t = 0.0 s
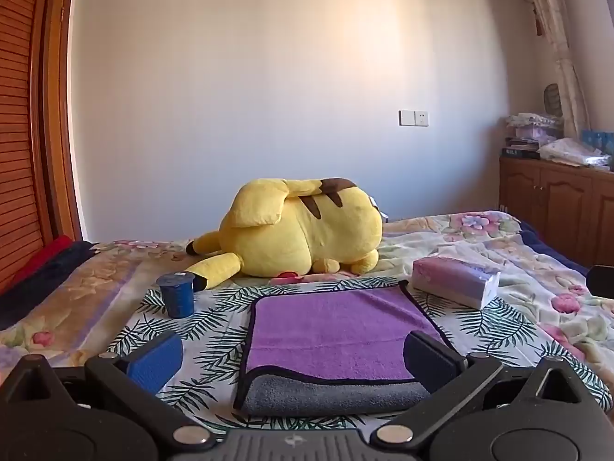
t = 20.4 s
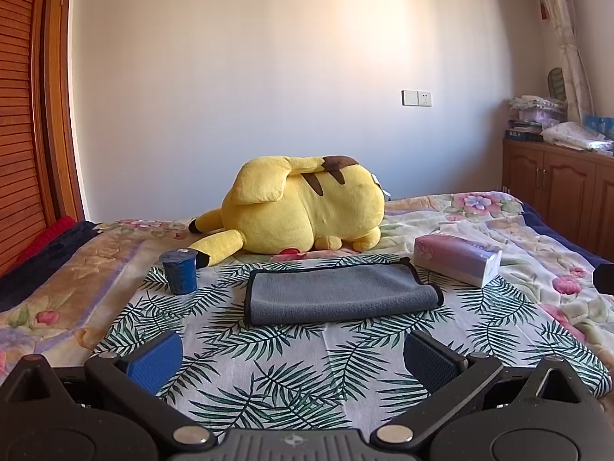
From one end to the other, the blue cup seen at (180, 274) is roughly 3.1 inches.
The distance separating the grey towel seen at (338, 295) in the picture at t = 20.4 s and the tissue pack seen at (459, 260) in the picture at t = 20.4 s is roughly 8.9 inches.
